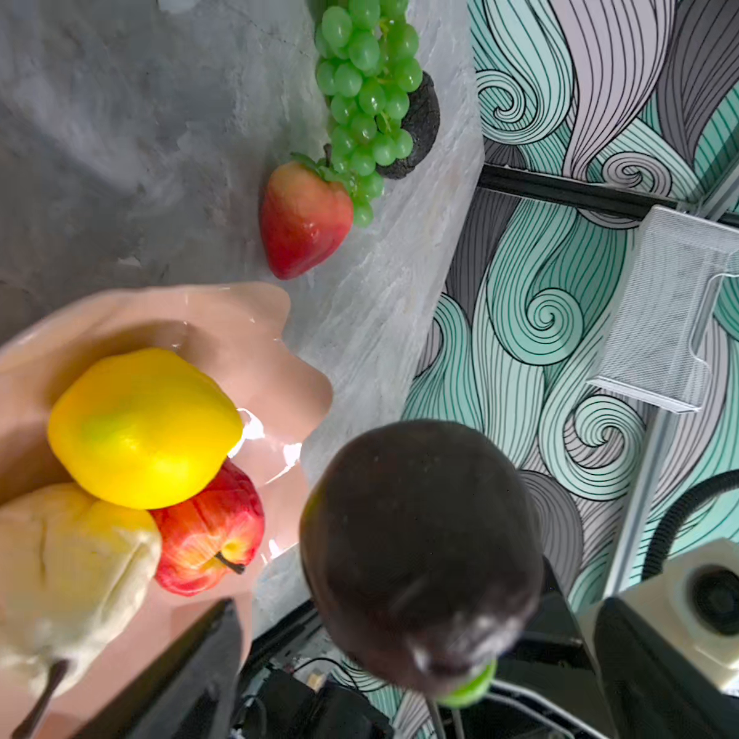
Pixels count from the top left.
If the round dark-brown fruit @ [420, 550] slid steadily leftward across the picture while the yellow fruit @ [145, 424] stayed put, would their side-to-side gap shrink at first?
Yes.
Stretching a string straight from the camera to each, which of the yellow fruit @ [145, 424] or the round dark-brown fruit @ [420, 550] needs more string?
The yellow fruit.
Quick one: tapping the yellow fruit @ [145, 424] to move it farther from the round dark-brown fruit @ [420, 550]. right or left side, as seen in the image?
Right.
